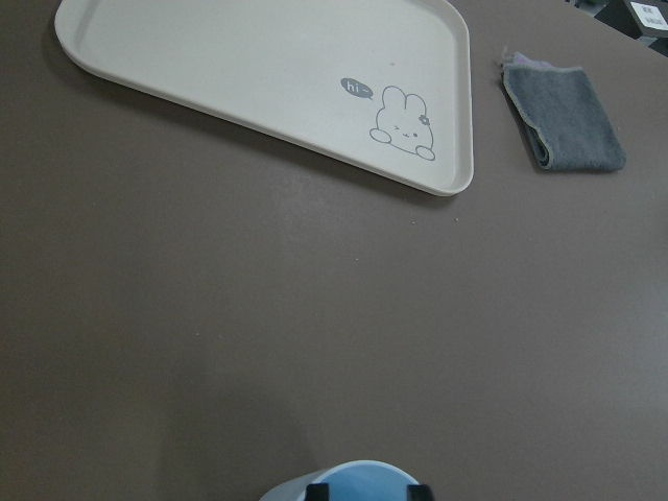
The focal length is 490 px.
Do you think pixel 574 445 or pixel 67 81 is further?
pixel 574 445

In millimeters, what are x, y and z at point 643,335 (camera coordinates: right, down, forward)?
(270, 72, 423)

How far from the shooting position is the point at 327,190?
338 millimetres

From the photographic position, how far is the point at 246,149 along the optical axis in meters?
0.32

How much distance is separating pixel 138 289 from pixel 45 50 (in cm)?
15.9

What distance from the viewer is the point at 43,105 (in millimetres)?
277

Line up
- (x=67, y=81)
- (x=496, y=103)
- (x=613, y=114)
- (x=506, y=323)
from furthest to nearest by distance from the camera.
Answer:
(x=613, y=114)
(x=496, y=103)
(x=506, y=323)
(x=67, y=81)

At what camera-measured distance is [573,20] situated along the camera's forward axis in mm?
581

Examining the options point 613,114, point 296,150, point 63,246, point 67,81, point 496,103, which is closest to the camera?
point 63,246

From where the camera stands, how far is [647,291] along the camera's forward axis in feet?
1.47

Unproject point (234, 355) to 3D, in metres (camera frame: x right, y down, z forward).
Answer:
(-0.056, 0.057, 0.271)

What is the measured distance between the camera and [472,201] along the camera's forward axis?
1.293ft

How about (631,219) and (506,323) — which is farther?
(631,219)

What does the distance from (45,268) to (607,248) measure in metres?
0.45

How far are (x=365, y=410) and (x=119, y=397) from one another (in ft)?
0.45

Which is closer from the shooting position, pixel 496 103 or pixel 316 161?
pixel 316 161

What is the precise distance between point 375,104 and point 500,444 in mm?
264

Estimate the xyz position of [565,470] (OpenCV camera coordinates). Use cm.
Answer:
(16.0, 15.1, 33.6)

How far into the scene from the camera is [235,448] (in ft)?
0.83

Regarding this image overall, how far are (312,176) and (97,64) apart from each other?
150 mm

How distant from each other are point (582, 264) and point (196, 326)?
0.33 metres

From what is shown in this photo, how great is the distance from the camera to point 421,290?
1.118ft

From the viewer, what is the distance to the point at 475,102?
0.44 metres
